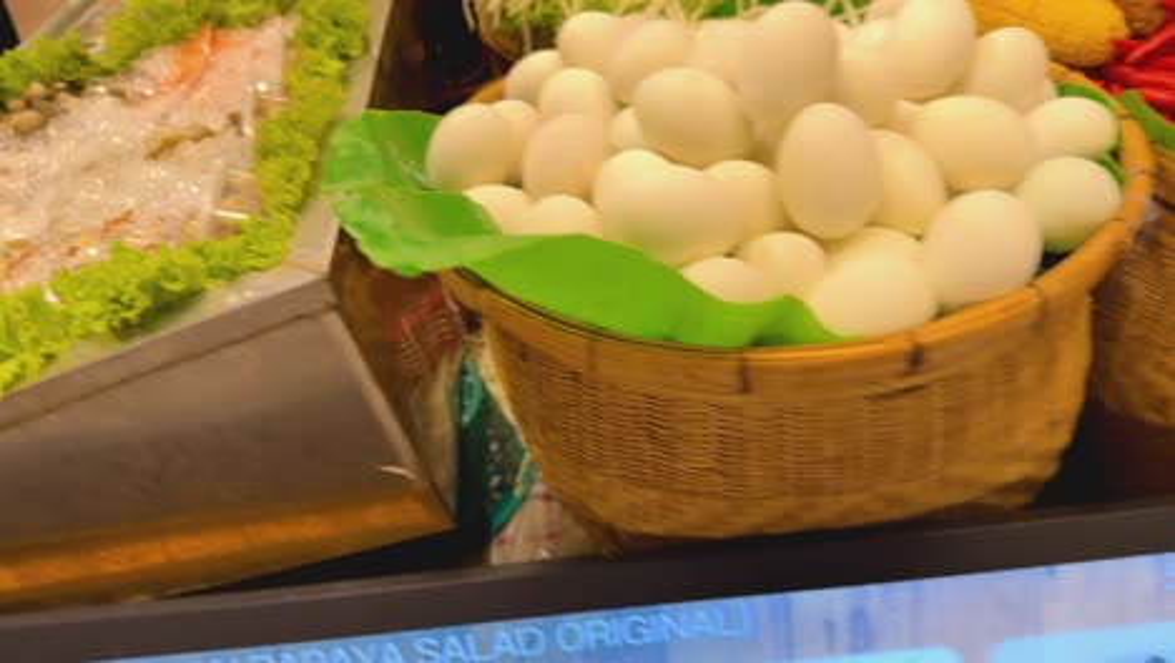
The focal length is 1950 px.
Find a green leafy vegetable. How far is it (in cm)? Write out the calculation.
Location: (531, 262)
Edges: (325, 167), (832, 337)
Span in pixels = sqrt((832 - 325)**2 + (337 - 167)**2) = 535 px
Real span ~ 22.8 cm
Distance from the camera = focal length * real span / span in pixels = 1950 * 22.8 / 535 = 83.1 cm
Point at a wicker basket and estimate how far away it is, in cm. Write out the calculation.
Location: (807, 405)
Edges: (531, 440), (1088, 365)
Span in pixels = sqrt((1088 - 531)**2 + (440 - 365)**2) = 562 px
Real span ~ 25.0 cm
Distance from the camera = focal length * real span / span in pixels = 1950 * 25.0 / 562 = 86.7 cm
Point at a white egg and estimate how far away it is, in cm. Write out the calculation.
Location: (829, 172)
Edges: (822, 104), (834, 237)
Span in pixels = sqrt((834 - 822)**2 + (237 - 104)**2) = 134 px
Real span ~ 5.9 cm
Distance from the camera = focal length * real span / span in pixels = 1950 * 5.9 / 134 = 85.9 cm
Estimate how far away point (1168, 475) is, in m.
1.008
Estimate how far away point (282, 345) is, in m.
0.967
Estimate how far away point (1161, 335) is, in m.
0.961
